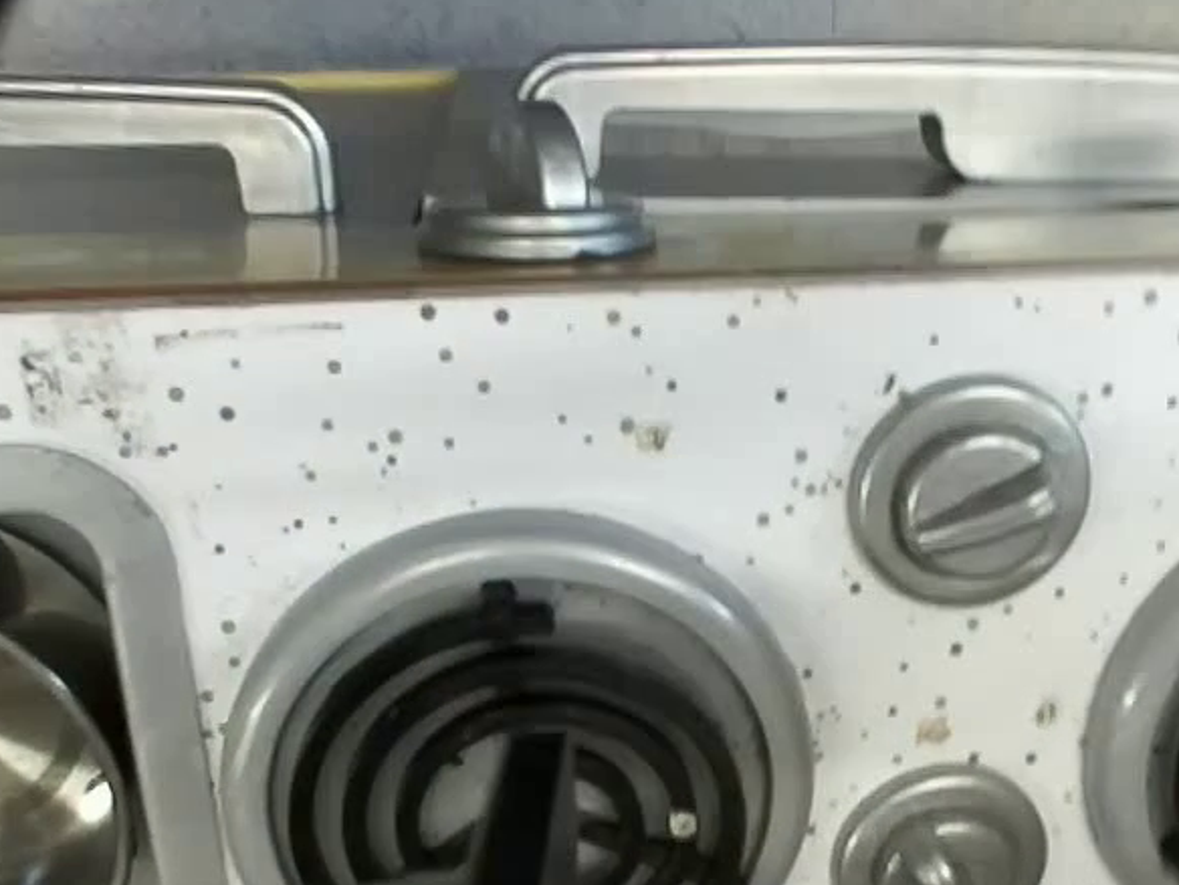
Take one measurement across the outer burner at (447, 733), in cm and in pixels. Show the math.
Real size ≈ 12.2 cm
Endpoints: (236, 711), (808, 773)
Size in the image = √((808 - 236)² + (773 - 711)²) = 575 px
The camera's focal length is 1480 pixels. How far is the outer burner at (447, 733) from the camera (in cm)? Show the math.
Depth = focal length · real size / size in the image = 1480 · 12.2 / 575 = 31.4 cm
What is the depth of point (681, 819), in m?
0.322
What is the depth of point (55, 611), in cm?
31.0
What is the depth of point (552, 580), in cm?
30.3
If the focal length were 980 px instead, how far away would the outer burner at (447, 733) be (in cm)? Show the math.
Depth = focal length · real size / size in the image = 980 · 12.2 / 575 = 20.8 cm
